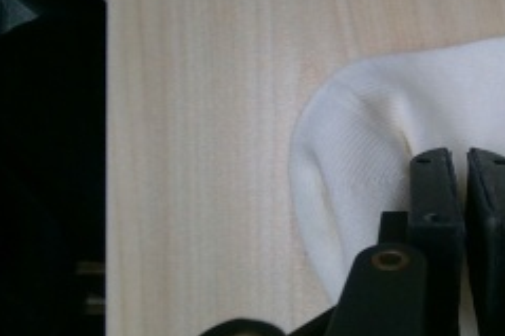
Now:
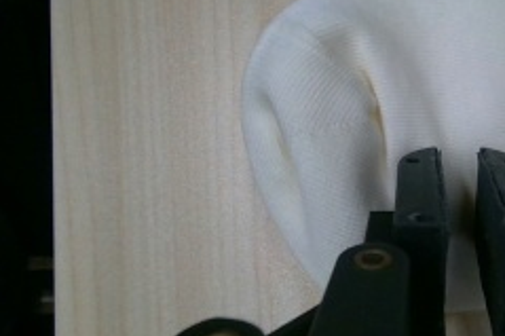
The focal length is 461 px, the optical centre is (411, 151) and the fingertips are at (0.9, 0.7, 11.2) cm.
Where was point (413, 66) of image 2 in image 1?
[449, 122]
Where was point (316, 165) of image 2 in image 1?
[355, 217]
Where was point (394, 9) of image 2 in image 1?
[433, 76]
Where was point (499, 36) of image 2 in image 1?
out of view
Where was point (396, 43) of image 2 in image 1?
[434, 106]
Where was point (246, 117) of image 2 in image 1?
[292, 170]
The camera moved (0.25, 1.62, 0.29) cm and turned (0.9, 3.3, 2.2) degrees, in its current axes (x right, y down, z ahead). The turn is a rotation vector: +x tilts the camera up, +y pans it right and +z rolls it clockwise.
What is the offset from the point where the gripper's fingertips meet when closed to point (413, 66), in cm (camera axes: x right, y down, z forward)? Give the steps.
Match in image 1: (449, 122)
Lens distortion: small
With the camera's turn undone = (449, 122) rotated by (-0.9, -3.3, -2.2) degrees = (421, 128)
Parallax in y = 128 - 66 = 62 px
Pixels from centre = 128 - 151 = -23 px
Depth = (focal length × move down - pixels from centre × move ahead) / parallax = (461 × 1.62 - (-23) × 0.29) / 62 = (746.82 - (-6.67)) / 62 = 753.49 / 62 = 12.2 cm
Right of the camera = (x - centre x) × depth / focal length = (413 - 411) × 12.2 / 461 = 0.1 cm
Down from the camera = (y - centre y) × depth / focal length = (66 - 151) × 12.2 / 461 = -2.2 cm
Offset = (right, down, depth) - fingertips = (0.1, -2.2, 12.2) - (0.9, 0.7, 11.2) = (-0.8, -2.9, 1.0) cm
Is that point where the fingertips would close? no
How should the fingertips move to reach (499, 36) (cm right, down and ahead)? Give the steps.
Match in image 1: out of view, so can't triangulate
Depth by eye ≈ 12.6 cm
Right of the camera = (x - centre x) × depth / focal length = (499 - 411) × 12.6 / 461 = 2.4 cm
Down from the camera = (y - centre y) × depth / focal length = (36 - 151) × 12.6 / 461 = -3.1 cm
Offset = (right, down, depth) - fingertips = (2.4, -3.1, 12.6) - (0.9, 0.7, 11.2) = (1.5, -3.8, 1.4) cm
Is that point where the fingertips would close? no
